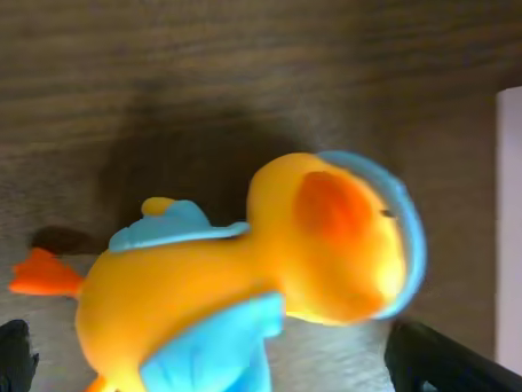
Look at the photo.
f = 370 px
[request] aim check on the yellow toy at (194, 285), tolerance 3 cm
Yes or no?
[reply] Yes
